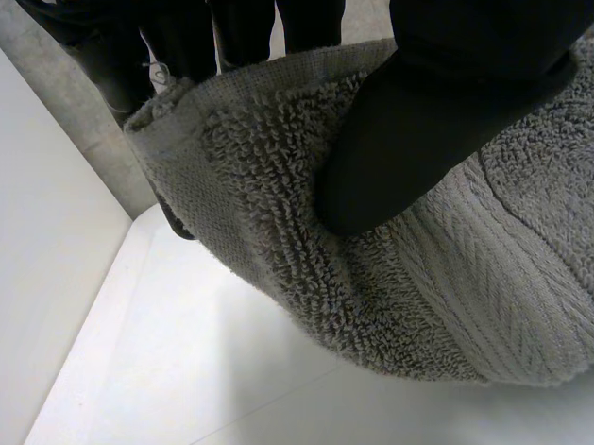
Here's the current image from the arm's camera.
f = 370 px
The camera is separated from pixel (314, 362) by 8.4 inches.
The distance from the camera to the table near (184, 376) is 10.0 inches.
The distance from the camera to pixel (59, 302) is 15.2 inches.
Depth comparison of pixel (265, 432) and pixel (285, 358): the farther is pixel (285, 358).
